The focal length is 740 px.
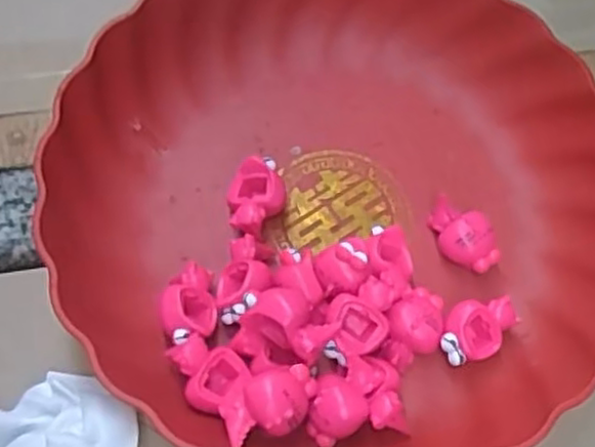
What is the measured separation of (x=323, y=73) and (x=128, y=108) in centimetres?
10.2

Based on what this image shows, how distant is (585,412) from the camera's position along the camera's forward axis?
320 millimetres

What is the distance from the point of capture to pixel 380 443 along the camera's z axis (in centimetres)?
29.4

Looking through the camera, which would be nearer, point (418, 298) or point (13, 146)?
point (418, 298)

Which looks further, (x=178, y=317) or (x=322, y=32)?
(x=322, y=32)

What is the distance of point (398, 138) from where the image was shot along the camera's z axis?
371 millimetres

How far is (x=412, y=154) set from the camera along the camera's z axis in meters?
0.37

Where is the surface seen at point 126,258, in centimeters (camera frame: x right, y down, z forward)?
(-7.5, 1.5, 33.3)

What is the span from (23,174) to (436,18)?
21.6cm

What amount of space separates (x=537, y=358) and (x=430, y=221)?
7.9cm

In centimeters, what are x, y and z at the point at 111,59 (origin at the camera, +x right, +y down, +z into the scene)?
(-8.3, -7.3, 33.6)

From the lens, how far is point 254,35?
0.38m

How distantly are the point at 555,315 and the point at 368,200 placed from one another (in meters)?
0.10

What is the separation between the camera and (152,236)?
1.115 feet

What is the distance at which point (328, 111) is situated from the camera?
37.6 cm

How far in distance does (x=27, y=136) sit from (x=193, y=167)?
7.8 centimetres

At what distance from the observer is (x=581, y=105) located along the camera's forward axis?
343mm

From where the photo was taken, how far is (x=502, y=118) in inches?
14.70

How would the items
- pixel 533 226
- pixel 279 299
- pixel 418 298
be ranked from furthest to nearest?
pixel 533 226 > pixel 418 298 > pixel 279 299

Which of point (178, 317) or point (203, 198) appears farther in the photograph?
point (203, 198)

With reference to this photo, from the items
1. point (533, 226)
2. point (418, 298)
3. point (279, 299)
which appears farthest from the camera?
point (533, 226)

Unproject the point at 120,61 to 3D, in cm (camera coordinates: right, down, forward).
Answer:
(-8.0, -7.4, 34.2)

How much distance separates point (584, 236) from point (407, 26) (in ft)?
0.46
